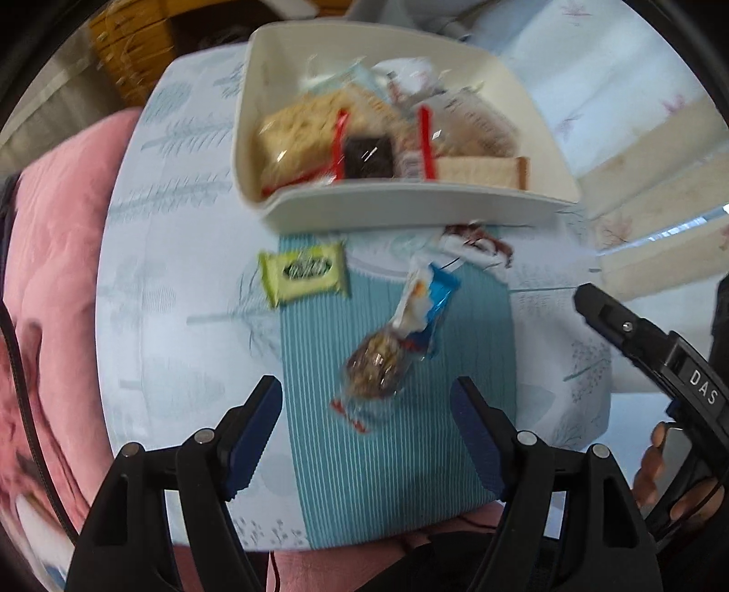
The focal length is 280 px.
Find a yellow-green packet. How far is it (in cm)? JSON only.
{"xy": [312, 270], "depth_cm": 22.1}
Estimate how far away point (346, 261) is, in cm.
24.1
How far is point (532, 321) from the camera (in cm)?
27.3
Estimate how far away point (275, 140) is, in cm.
17.6
